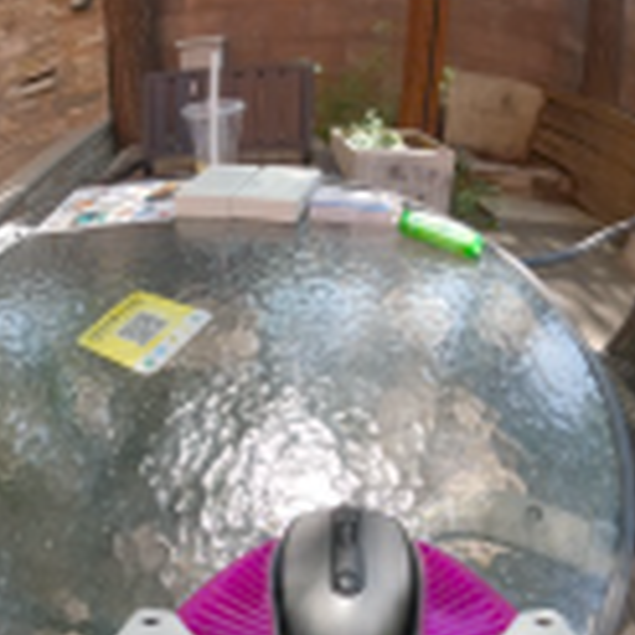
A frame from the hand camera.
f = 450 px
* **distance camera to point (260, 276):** 41 centimetres
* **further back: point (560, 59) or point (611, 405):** point (560, 59)
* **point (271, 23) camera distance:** 277 centimetres
